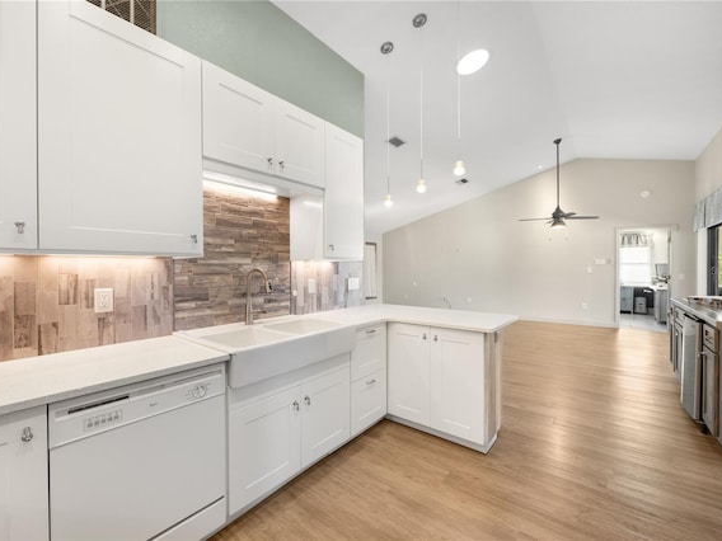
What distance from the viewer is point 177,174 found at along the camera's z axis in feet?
5.36

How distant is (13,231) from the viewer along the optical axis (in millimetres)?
1161

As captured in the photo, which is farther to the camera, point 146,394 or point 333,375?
point 333,375

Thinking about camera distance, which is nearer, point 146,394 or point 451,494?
point 146,394

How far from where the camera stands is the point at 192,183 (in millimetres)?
1699

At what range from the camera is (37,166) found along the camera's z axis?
1214mm

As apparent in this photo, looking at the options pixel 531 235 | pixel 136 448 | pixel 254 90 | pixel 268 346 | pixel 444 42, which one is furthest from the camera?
pixel 531 235

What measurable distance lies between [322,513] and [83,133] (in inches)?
83.7

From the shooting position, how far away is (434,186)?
653 cm

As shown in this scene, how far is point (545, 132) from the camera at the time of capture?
5270 mm

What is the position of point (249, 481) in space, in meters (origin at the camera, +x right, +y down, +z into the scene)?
(-0.57, 1.08, 1.66)

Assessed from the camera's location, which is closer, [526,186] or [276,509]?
[276,509]

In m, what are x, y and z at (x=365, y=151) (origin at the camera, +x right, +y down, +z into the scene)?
(0.05, -1.63, 4.53)

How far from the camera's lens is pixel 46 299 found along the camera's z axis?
4.77 ft

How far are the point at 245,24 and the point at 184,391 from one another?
7.65ft

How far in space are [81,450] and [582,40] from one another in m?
4.62

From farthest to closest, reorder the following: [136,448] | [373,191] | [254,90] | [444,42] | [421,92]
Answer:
1. [373,191]
2. [421,92]
3. [444,42]
4. [254,90]
5. [136,448]

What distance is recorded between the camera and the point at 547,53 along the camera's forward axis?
3391mm

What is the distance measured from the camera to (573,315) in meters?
7.20

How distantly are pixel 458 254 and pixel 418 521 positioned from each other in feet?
24.8

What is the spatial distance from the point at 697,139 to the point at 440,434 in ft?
20.1

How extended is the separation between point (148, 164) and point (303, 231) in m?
1.19

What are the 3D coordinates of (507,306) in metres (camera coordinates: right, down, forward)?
(3.49, 0.87, 8.02)
